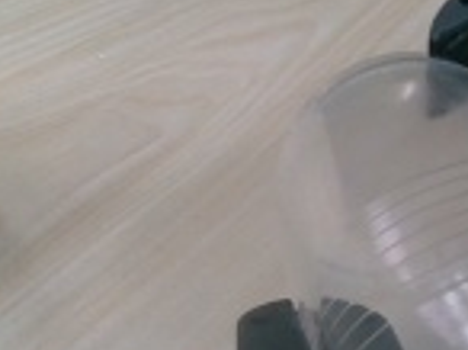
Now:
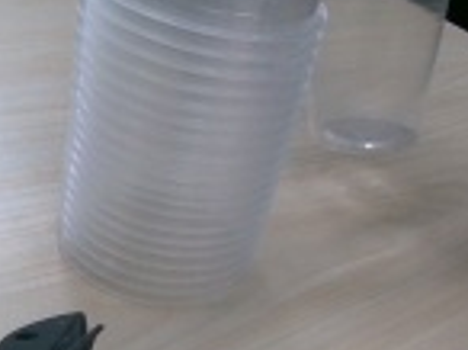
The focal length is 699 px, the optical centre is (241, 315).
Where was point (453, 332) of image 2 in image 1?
[234, 230]
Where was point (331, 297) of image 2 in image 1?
[87, 221]
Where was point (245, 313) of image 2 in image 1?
out of view
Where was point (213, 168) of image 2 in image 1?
out of view
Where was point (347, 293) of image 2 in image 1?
[106, 213]
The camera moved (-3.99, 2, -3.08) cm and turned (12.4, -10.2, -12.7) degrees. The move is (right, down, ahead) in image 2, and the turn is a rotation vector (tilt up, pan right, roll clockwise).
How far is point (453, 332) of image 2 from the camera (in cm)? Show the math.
In image 1: (234, 230)
Lens distortion: small
Without the rotation = (234, 230) rotated by (-12.4, 10.2, 12.7) degrees = (361, 395)
Parallax in x = 361 - 453 = -92 px
Pixels from centre = 361 - 241 = 120 px
Depth = (focal length · move right - pixels from centre · move ahead) / parallax = (699 · (-3.99) - 120 · (-3.08)) / (-92) = (-2789.01 - (-369.6)) / (-92) = -2419.41 / (-92) = 26.3 cm
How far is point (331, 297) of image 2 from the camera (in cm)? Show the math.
In image 1: (87, 221)
Lens distortion: small
Without the rotation = (87, 221) rotated by (-12.4, 10.2, 12.7) degrees = (221, 355)
Parallax in x = 221 - 331 = -110 px
Pixels from centre = 221 - 241 = -20 px
Depth = (focal length · move right - pixels from centre · move ahead) / parallax = (699 · (-3.99) - (-20) · (-3.08)) / (-110) = (-2789.01 - 61.6) / (-110) = -2850.61 / (-110) = 25.9 cm
